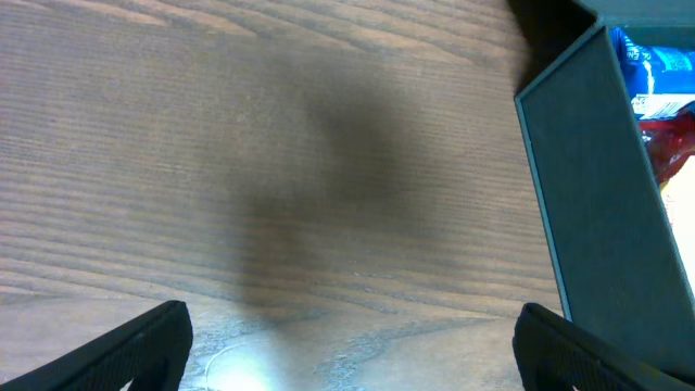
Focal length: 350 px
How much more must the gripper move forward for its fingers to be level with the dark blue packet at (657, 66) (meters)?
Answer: About 0.143 meters along the axis.
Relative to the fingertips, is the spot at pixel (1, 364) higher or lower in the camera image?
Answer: The spot at pixel (1, 364) is lower in the camera image.
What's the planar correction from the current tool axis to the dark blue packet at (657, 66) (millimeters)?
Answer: Shift 177 millimeters to the right and 50 millimeters up.
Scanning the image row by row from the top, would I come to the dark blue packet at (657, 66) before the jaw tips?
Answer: Yes.
